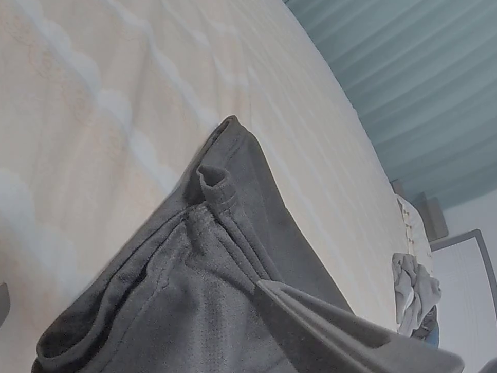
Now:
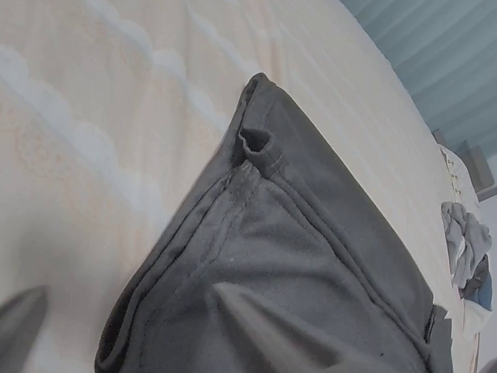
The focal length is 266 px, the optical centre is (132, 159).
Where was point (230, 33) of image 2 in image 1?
[192, 75]
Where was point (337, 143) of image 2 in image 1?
[291, 198]
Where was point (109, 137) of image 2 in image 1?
[28, 188]
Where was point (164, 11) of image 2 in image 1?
[123, 45]
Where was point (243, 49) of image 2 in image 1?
[204, 95]
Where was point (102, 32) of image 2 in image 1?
[46, 64]
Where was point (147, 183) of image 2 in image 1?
[63, 243]
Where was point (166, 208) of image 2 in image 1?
[80, 271]
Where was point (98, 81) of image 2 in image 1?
[28, 121]
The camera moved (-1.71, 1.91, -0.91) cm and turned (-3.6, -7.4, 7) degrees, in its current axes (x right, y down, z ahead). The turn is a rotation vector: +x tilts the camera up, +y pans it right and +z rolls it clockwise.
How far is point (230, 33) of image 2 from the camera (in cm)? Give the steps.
Match in image 1: (192, 75)
Lens distortion: too large to triangulate
Estimated depth ≈ 20.5 cm
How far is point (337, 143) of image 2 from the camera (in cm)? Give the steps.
Match in image 1: (291, 198)
Lens distortion: too large to triangulate
Estimated depth ≈ 22.9 cm
